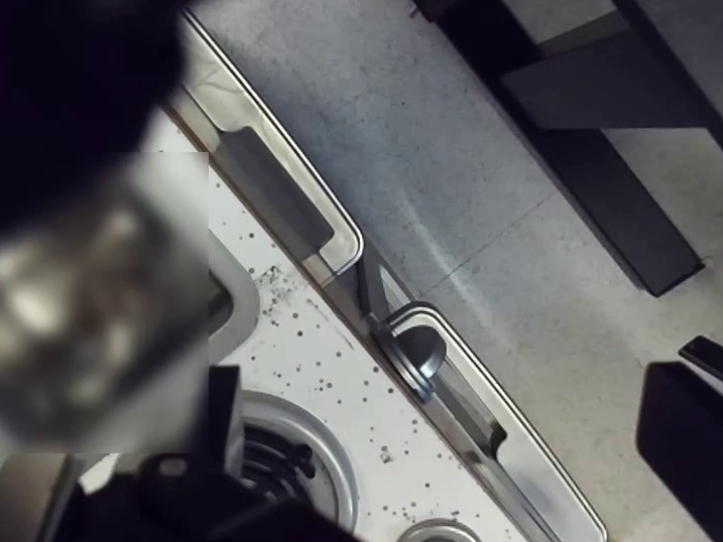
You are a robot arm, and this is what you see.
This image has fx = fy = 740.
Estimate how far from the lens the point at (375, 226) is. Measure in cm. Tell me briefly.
Seen from the camera, the point at (375, 226) lies at a depth of 99.4 cm.
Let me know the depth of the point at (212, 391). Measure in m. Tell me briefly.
The point at (212, 391) sits 0.138 m from the camera.
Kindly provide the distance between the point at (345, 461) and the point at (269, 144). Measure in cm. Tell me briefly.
The point at (345, 461) and the point at (269, 144) are 24.1 cm apart.
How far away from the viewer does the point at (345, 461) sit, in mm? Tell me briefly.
From the viewpoint of this photo, the point at (345, 461) is 415 mm away.
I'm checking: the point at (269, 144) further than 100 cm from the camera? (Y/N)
N
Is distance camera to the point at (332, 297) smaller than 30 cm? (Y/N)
N
